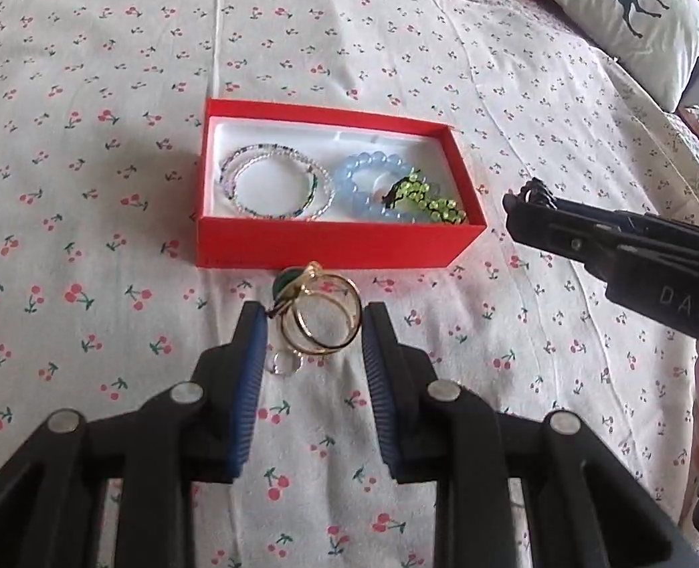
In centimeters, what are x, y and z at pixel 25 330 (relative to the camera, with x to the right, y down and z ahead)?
(-17.9, 3.5, 17.8)

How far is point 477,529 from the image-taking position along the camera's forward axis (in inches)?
1.99

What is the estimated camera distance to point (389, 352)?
0.096m

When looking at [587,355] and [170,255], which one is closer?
[170,255]

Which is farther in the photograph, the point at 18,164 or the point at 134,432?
the point at 18,164

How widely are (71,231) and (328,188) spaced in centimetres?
16.5

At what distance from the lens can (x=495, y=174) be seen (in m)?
0.353

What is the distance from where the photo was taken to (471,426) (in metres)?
0.072

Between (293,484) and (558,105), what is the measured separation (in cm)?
53.3

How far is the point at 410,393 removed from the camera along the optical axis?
83 mm

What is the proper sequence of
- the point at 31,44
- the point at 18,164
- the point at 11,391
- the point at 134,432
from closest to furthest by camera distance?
the point at 134,432 < the point at 11,391 < the point at 18,164 < the point at 31,44

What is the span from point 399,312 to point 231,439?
201 mm

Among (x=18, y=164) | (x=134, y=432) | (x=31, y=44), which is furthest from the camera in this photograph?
(x=31, y=44)

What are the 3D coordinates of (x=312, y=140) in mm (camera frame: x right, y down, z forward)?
(-25, -96, 265)

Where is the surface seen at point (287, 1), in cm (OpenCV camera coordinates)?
(-6.1, -29.4, 35.4)

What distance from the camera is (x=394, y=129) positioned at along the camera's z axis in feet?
0.926

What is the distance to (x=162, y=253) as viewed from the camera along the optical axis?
0.232 meters

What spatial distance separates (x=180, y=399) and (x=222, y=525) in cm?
14.6

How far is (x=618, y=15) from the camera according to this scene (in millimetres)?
565

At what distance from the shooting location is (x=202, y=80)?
0.299 m

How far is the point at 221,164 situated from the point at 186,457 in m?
0.204

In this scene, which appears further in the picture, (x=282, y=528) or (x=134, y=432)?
(x=282, y=528)

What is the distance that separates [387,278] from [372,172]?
72 mm
